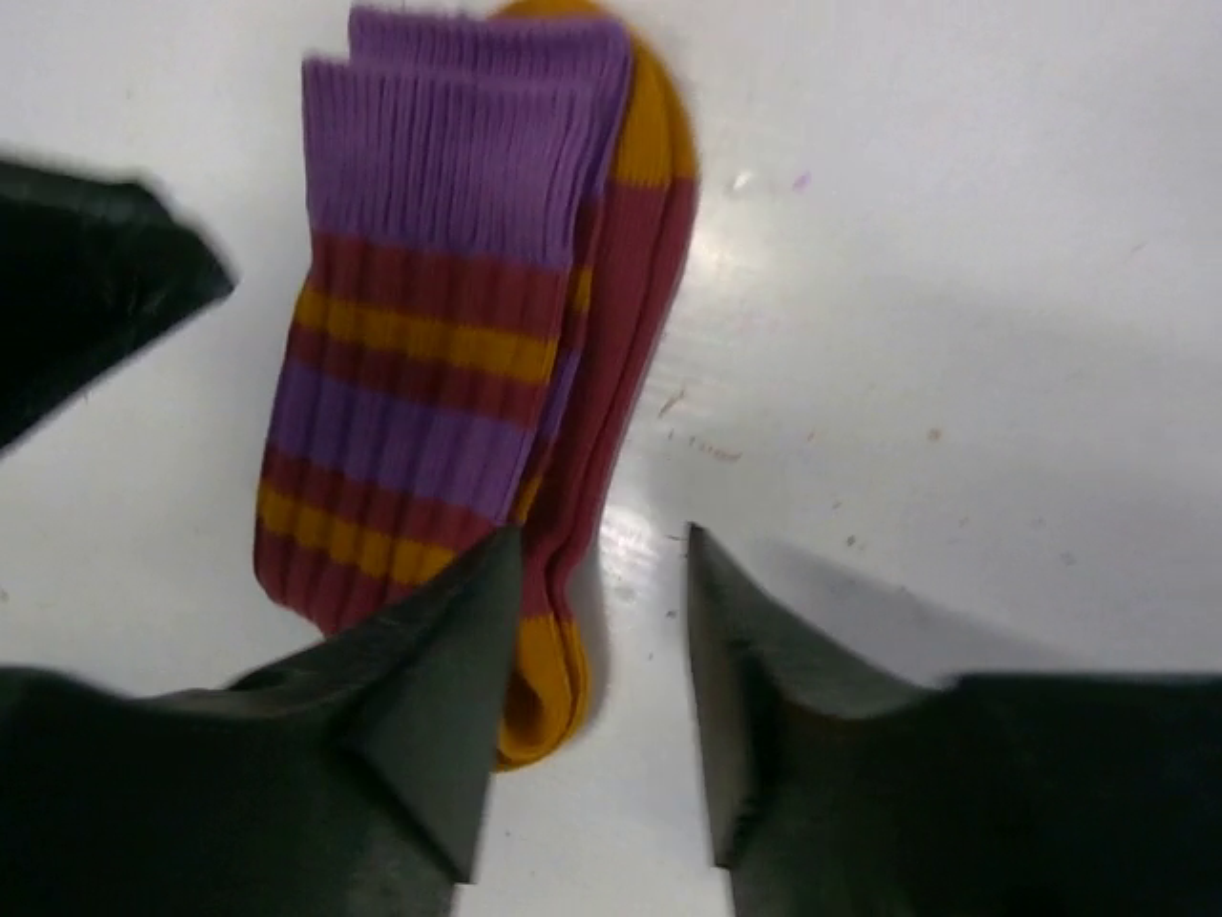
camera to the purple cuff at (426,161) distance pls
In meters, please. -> 0.176
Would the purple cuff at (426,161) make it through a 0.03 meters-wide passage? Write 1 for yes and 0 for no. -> 0
